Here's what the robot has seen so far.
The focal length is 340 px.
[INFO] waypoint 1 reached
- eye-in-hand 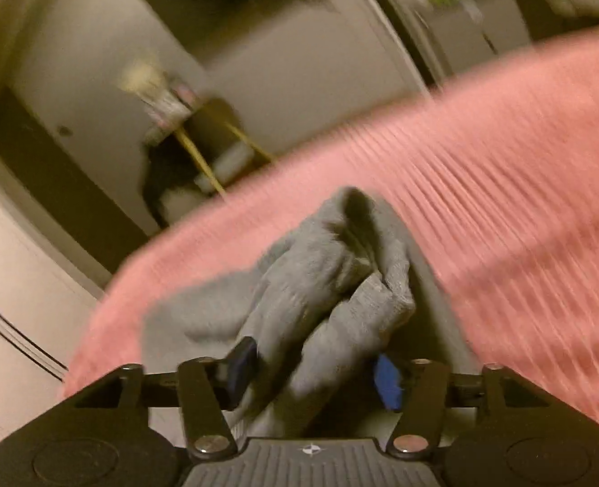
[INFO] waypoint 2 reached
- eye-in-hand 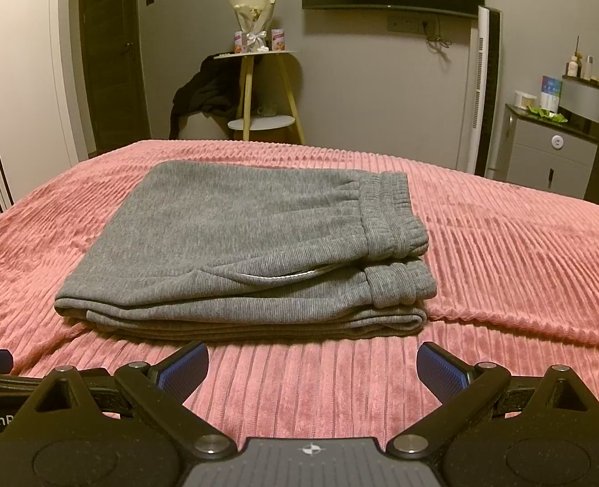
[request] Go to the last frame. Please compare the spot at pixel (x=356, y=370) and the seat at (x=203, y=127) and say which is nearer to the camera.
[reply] the spot at pixel (x=356, y=370)
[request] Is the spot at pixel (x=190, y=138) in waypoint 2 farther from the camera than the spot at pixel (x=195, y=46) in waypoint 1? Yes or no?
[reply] yes
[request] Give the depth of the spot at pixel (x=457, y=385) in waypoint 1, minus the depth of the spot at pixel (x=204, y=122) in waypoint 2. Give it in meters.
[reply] -1.81 m
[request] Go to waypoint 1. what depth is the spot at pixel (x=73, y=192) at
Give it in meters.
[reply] roughly 2.44 m
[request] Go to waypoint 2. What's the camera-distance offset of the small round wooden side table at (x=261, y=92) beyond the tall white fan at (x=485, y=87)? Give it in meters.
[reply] roughly 0.70 m
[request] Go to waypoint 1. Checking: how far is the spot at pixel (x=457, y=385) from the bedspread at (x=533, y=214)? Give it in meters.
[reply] roughly 0.22 m
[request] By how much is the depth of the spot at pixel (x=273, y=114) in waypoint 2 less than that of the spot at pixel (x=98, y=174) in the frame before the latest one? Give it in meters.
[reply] 0.42 m
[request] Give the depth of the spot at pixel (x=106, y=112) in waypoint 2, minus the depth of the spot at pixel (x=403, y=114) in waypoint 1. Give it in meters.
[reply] 2.00 m
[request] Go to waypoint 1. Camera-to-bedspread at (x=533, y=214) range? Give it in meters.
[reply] roughly 0.23 m
